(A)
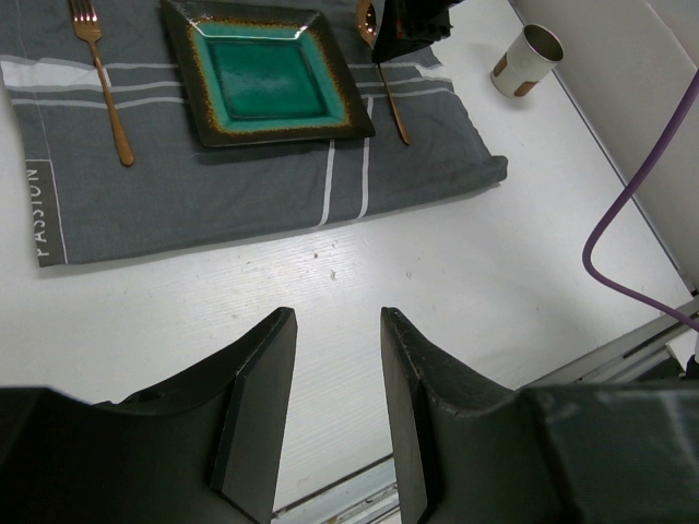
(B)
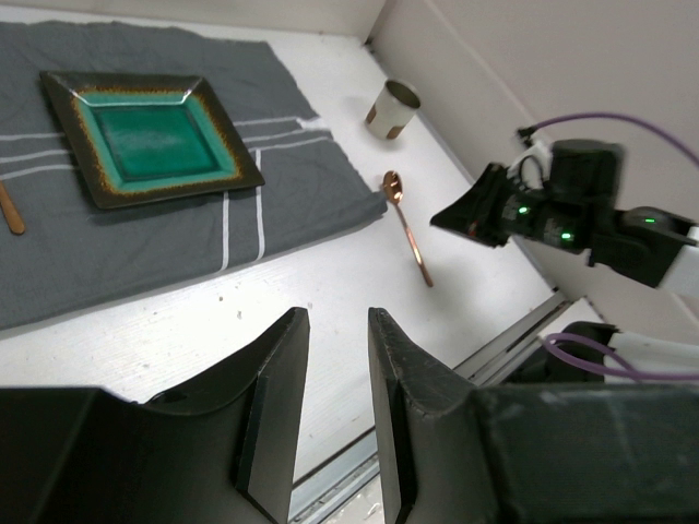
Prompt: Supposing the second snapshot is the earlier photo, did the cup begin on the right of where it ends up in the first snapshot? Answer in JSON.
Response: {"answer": "no"}

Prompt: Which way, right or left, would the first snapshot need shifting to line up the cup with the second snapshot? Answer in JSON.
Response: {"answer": "left"}

